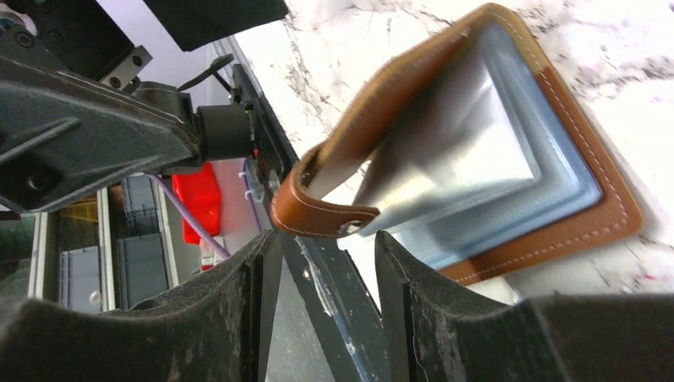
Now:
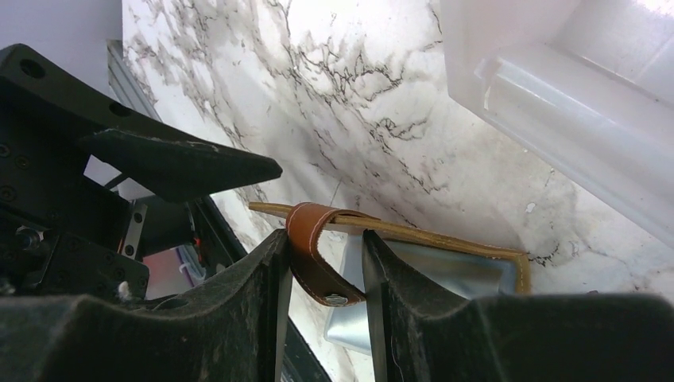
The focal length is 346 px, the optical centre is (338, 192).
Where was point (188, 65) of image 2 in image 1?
out of view
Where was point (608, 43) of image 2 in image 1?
out of view
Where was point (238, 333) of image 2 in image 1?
on the gripper
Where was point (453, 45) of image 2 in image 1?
out of view
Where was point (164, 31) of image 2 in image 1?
out of view
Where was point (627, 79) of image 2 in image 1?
out of view
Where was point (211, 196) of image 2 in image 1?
[270, 103]
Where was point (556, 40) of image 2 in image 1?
out of view
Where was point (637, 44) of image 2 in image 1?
out of view
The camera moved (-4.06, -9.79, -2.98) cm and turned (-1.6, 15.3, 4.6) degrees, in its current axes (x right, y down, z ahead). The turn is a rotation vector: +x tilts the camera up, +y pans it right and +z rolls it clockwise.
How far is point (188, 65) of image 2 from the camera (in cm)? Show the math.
Same point in image 1: out of view, so can't triangulate
Depth by eye ≈ 32.6 cm
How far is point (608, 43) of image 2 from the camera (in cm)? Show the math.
Same point in image 1: out of view, so can't triangulate
Depth by eye ≈ 11.0 cm
